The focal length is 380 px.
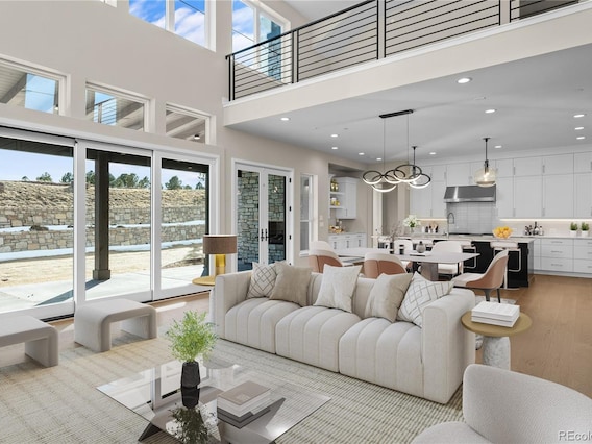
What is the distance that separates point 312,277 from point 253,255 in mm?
3579

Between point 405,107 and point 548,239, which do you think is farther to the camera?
point 548,239

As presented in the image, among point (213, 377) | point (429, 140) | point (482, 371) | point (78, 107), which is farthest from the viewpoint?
point (429, 140)

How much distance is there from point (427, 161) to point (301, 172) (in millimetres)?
3761

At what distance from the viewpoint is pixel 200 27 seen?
21.0ft

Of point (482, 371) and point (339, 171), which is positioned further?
point (339, 171)

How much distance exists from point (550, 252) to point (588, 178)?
1706mm

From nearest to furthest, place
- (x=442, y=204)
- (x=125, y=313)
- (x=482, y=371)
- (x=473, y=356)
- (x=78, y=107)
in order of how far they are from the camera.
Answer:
(x=482, y=371), (x=473, y=356), (x=125, y=313), (x=78, y=107), (x=442, y=204)

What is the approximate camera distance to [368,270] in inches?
193

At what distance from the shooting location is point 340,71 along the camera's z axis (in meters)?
5.12

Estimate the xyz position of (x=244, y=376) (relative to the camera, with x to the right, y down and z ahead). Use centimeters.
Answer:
(-32, 96, 234)

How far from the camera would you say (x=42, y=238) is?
14.8 ft

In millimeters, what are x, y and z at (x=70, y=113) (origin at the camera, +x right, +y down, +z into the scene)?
(-2781, -1342, 4633)

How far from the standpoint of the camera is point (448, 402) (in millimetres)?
2574

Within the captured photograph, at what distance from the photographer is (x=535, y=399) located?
4.66 ft

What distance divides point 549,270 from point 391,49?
5842 millimetres

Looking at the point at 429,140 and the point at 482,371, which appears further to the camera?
the point at 429,140

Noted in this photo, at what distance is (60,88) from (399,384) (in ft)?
16.4

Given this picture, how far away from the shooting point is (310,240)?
8668mm

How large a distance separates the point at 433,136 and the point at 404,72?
2966 millimetres

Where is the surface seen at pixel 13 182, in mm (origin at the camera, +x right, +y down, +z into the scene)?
(-3221, -445, 4272)

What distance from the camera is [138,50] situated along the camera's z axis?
5.33m

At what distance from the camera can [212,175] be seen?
21.1ft
